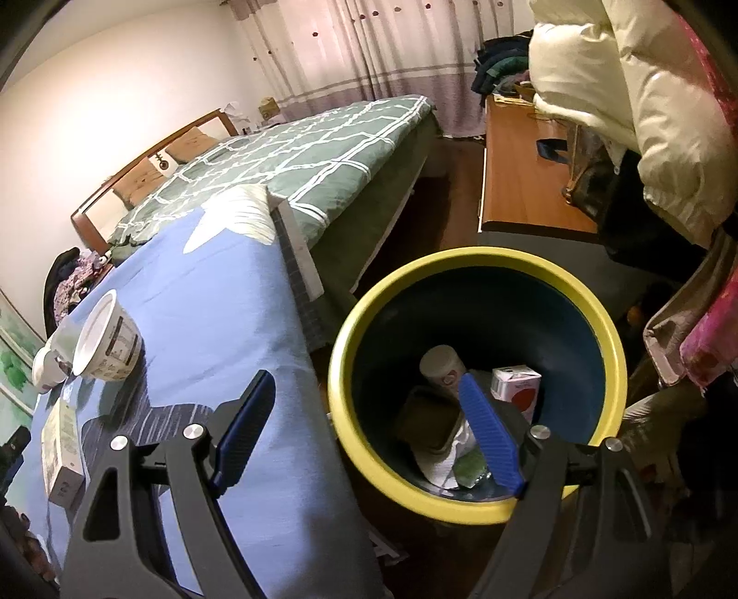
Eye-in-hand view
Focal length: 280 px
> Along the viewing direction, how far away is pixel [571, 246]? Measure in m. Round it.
Around 0.43 m.
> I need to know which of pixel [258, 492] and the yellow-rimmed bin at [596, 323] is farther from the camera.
The yellow-rimmed bin at [596, 323].
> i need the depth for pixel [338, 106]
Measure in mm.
Around 2548 mm.
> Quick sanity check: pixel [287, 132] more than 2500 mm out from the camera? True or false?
False.
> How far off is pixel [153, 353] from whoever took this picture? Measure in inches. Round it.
Around 8 in.
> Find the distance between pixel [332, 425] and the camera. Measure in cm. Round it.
Around 18 cm.
